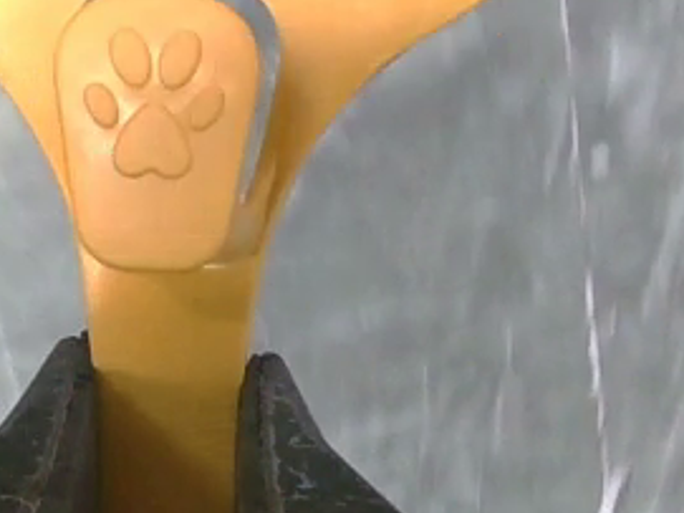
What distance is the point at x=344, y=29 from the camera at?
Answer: Along the camera's viewing axis, the point at x=344, y=29 is 124 mm out.
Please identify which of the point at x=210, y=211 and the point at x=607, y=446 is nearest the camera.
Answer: Looking at the point at x=210, y=211 and the point at x=607, y=446, the camera sits closer to the point at x=210, y=211.
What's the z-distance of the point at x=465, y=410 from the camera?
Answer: The distance between the lens and the point at x=465, y=410 is 419 mm.
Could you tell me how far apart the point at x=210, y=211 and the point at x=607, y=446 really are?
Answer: As the crow flies, the point at x=210, y=211 to the point at x=607, y=446 is 344 mm.
